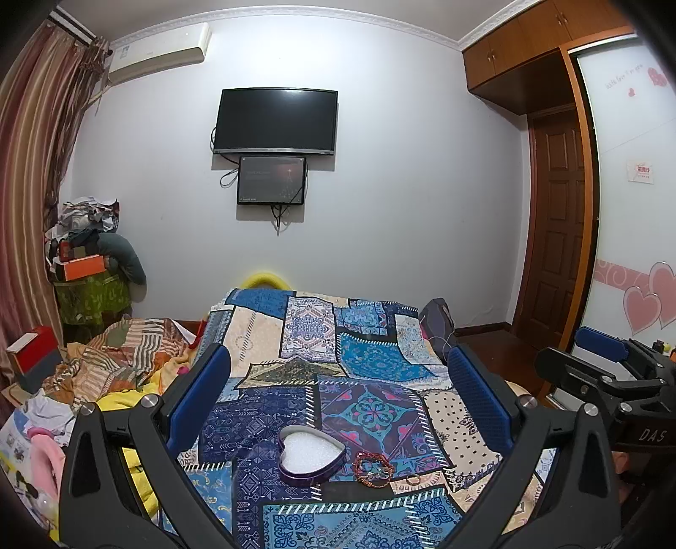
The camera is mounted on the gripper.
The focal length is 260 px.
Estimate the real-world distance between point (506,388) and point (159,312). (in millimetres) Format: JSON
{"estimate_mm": 1960}

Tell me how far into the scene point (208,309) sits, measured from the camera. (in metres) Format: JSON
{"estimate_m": 1.56}

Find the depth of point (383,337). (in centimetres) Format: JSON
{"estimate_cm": 87}

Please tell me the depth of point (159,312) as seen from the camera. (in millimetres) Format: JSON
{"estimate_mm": 1493}

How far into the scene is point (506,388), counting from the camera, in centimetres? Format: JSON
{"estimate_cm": 8}

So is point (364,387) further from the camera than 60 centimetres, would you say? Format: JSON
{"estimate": false}

